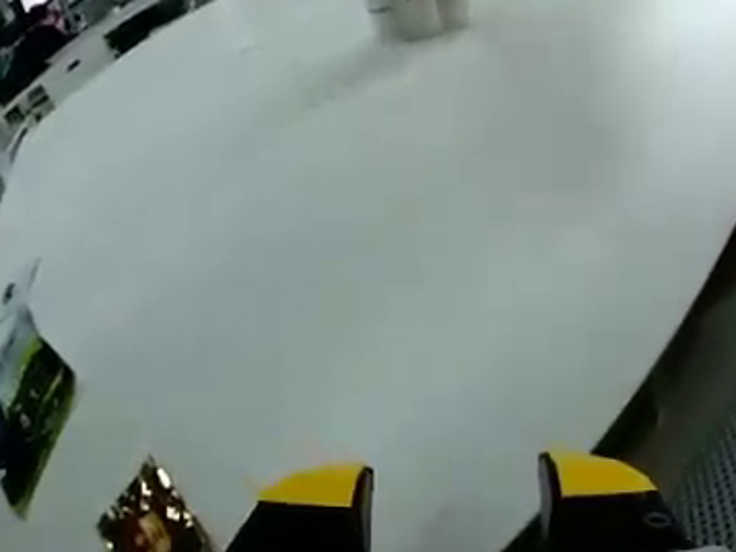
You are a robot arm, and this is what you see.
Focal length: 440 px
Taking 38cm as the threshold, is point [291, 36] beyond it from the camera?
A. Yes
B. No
A
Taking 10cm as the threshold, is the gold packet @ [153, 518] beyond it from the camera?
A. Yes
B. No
A
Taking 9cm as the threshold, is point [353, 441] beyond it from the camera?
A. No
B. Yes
B
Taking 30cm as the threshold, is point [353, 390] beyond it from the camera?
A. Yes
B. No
B
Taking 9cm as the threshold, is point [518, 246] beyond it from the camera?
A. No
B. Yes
B
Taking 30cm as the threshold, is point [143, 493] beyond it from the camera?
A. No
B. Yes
A
